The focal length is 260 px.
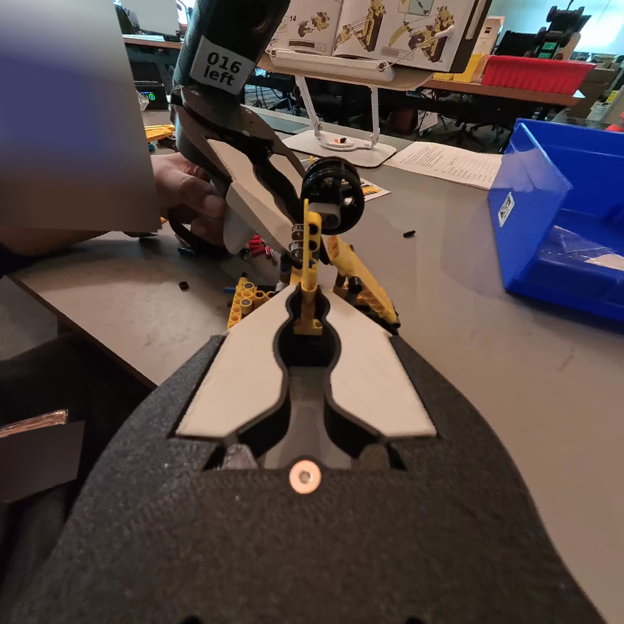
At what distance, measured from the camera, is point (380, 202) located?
39.6 cm

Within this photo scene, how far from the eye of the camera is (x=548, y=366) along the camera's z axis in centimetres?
20.7

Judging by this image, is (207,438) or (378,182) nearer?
(207,438)

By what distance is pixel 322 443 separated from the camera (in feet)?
0.518

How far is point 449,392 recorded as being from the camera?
75 millimetres

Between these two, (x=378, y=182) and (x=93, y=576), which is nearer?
(x=93, y=576)

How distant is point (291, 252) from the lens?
0.159 meters

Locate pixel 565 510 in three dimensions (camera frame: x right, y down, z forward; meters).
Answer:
(0.137, 0.107, 0.142)

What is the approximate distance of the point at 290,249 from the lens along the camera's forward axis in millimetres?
160

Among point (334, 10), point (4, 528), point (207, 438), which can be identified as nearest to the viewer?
point (207, 438)

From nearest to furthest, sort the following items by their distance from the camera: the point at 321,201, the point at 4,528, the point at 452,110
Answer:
the point at 321,201
the point at 4,528
the point at 452,110

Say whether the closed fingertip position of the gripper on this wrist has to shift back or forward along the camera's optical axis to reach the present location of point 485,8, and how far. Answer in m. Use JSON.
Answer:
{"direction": "forward", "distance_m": 0.180}

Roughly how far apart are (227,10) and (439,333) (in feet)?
0.871

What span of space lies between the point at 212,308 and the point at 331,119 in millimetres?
2501

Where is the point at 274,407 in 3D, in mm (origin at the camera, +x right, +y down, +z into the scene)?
(-10, 25, 70)

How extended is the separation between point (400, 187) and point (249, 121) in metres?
0.311

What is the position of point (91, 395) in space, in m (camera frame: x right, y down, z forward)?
(-0.264, 0.100, 0.313)

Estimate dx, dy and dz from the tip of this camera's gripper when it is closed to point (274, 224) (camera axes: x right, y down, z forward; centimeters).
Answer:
(-2.4, -4.0, 1.0)

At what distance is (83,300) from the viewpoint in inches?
8.89

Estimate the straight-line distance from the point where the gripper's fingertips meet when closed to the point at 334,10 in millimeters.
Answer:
495

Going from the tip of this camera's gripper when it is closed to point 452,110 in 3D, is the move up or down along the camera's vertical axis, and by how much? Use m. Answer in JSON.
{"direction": "up", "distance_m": 1.180}

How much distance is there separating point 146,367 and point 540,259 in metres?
0.320

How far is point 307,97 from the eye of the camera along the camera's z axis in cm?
52.9

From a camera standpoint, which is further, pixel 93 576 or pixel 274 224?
pixel 274 224

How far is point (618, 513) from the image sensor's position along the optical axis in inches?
5.60

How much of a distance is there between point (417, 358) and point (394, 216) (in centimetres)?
32.7

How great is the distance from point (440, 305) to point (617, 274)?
129 mm
